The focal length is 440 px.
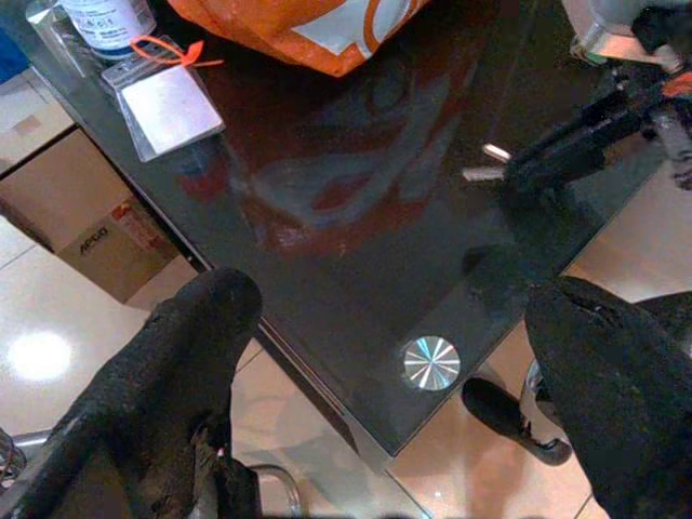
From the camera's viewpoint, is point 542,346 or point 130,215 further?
point 130,215

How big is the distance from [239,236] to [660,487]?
0.243m

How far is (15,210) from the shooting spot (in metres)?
0.640

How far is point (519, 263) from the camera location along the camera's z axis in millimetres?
253

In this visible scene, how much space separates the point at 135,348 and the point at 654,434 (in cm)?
7.7

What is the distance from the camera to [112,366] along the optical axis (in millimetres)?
64

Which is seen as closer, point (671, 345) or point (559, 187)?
point (671, 345)

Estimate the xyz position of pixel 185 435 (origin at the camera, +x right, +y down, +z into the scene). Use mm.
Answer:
(-26, 27, 68)

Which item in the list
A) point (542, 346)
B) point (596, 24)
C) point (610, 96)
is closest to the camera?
point (542, 346)

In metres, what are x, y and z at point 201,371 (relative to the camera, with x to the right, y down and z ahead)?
(-0.025, 0.019, 0.074)

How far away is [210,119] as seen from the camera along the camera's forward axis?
28.9 centimetres

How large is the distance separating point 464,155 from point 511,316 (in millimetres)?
110

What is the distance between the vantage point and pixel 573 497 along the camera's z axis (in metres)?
0.700

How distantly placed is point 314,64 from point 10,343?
89.0 cm

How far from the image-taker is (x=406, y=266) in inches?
10.06

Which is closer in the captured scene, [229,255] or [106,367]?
[106,367]

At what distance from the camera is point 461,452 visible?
0.735 metres

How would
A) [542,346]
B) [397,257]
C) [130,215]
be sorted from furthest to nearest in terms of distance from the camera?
1. [130,215]
2. [397,257]
3. [542,346]

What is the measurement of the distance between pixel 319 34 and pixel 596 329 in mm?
259

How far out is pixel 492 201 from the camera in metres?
0.270

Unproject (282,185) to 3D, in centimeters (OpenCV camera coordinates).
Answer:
(-4.4, -4.8, 28.7)

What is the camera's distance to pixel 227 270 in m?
0.094

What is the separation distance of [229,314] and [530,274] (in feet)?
0.683
